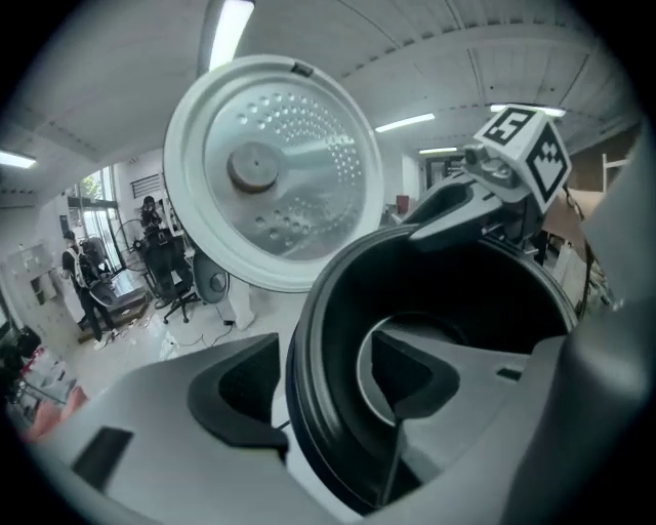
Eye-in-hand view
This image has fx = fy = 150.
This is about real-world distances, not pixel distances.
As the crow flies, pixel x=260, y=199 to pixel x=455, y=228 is 17.6 cm.
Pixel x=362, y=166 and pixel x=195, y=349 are 185.9 cm apart.
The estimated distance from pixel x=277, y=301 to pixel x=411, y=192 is 516.0 cm.
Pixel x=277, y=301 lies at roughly 182.9 cm from the camera.
